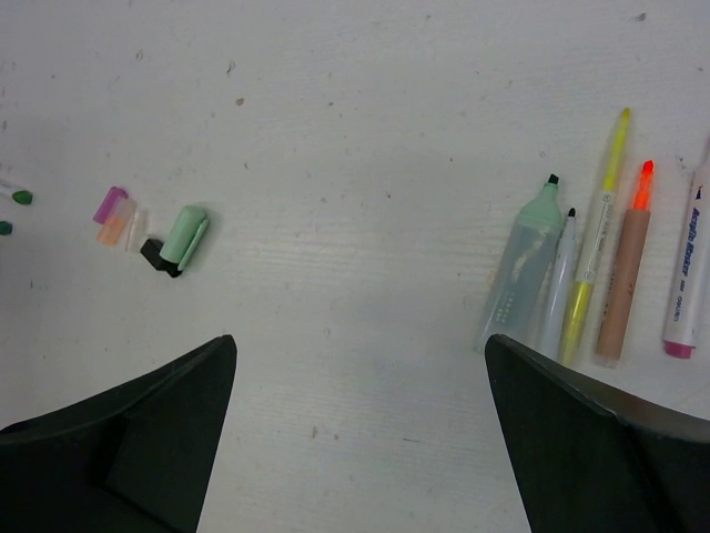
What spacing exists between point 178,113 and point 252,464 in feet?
0.851

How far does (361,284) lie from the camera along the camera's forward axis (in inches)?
10.72

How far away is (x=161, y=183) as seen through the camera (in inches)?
12.93

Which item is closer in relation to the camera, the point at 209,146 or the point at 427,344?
the point at 427,344

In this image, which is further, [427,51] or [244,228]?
[244,228]

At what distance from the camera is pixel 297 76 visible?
0.961 ft

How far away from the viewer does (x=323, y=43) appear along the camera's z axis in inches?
11.31

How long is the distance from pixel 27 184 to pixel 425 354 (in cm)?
37.6

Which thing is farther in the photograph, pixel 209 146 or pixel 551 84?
pixel 209 146

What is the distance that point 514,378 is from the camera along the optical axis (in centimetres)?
12.3

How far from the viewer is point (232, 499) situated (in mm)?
298

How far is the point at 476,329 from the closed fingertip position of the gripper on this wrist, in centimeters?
11.9

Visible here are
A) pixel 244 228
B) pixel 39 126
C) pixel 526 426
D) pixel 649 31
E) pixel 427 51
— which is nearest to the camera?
pixel 526 426

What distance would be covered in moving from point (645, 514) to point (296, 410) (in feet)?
0.787

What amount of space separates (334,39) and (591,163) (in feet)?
0.585

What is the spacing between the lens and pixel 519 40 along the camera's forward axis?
0.246 metres

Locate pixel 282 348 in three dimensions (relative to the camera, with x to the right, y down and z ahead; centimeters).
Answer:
(-5.4, 4.9, 28.9)

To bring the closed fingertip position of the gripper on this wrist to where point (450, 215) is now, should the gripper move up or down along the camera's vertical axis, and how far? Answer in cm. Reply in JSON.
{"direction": "up", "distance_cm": 5.1}

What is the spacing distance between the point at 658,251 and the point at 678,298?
0.082 ft

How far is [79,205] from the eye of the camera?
14.05 inches

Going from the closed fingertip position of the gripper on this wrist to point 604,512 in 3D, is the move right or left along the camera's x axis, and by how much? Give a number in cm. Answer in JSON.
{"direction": "right", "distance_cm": 4.4}

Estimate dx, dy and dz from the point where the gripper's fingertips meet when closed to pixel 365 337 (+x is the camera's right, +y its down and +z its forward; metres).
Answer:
(0.002, 0.021, 0.120)

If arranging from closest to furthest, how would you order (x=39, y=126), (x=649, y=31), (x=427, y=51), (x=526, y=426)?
(x=526, y=426) < (x=649, y=31) < (x=427, y=51) < (x=39, y=126)

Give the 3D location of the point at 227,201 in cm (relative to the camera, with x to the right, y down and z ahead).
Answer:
(-9.6, -5.1, 30.8)

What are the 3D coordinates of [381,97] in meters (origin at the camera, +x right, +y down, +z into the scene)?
(0.011, -0.110, 0.272)

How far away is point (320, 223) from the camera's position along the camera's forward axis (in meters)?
0.283

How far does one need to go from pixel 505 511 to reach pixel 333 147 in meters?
0.238
